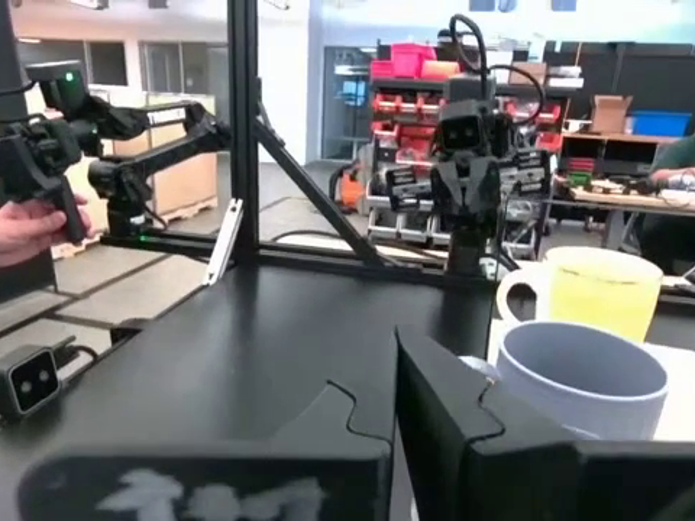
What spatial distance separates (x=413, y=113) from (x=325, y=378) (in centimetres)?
205.3

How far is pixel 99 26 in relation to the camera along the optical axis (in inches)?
169.26

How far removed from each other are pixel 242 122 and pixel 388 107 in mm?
1713

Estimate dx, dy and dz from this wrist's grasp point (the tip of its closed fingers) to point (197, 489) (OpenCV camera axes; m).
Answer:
(-0.021, -0.002, -0.075)

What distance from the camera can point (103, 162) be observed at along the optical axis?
79.1 cm

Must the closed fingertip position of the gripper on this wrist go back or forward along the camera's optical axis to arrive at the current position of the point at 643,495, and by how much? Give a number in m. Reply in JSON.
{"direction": "back", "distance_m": 0.075}

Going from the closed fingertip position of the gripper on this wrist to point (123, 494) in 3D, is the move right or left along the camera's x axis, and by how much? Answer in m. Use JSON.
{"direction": "left", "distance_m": 0.027}

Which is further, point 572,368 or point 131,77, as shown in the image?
point 131,77

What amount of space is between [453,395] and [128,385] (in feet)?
1.463

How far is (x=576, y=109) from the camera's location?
4050mm

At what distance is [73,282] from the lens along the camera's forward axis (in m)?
2.894

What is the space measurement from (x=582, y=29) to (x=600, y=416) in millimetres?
5160

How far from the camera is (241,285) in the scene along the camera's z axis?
69.5cm

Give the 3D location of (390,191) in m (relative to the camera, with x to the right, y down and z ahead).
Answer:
(0.052, -0.085, 0.577)

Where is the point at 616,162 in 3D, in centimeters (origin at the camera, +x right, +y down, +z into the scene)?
(216.8, -78.9, 375.9)

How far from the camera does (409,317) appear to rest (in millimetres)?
614

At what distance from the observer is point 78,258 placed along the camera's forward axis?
131.03 inches

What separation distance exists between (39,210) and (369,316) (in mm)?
415

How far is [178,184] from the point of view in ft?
12.547

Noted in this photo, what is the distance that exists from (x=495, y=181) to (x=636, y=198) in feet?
6.850

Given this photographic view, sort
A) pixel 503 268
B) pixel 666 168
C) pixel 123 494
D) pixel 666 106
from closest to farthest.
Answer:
pixel 123 494 < pixel 503 268 < pixel 666 168 < pixel 666 106

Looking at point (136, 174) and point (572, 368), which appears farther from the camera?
point (136, 174)

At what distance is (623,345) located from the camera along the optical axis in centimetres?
27.3

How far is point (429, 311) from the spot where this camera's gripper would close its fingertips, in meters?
0.535

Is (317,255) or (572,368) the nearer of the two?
(572,368)

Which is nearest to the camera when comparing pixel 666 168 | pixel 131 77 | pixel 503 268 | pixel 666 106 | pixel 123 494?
pixel 123 494

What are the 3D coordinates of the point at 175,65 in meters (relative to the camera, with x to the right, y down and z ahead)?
(-1.673, -1.898, 4.543)
